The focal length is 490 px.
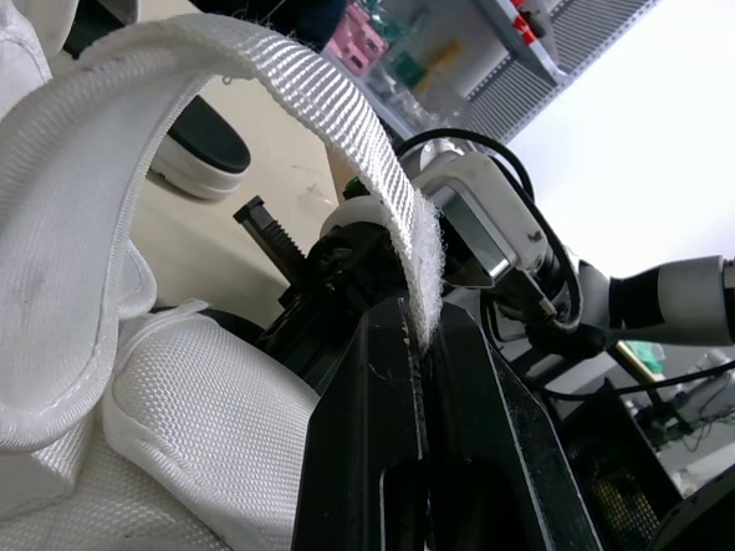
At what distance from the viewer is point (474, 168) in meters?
0.173

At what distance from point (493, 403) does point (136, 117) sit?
2.36 inches

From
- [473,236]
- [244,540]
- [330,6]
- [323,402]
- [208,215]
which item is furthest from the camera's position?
[330,6]

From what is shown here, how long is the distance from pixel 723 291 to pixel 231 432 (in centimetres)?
34.3

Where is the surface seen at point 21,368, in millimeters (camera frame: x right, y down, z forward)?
(-52, 14, 72)

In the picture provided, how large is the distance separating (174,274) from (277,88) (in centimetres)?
20.4

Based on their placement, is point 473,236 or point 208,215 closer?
point 473,236

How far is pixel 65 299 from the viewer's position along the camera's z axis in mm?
78

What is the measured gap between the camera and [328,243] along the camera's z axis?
22.4 centimetres

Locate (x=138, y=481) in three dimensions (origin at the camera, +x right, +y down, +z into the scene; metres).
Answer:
(-0.046, 0.042, 0.098)

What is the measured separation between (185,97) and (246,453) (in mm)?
80

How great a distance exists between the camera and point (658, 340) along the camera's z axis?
0.358m

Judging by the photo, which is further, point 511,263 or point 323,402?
point 511,263

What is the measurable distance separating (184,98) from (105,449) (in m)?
0.076

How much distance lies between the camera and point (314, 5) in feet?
2.837

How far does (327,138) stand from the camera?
0.217ft

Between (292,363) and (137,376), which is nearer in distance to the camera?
(137,376)

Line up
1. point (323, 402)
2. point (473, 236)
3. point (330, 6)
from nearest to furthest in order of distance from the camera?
point (323, 402) → point (473, 236) → point (330, 6)

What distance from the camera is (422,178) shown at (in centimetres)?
18.4

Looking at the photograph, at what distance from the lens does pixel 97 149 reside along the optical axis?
0.064m

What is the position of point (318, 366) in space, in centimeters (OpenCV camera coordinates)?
(-2.0, 3.7, 19.9)

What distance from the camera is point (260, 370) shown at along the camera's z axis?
5.76 inches
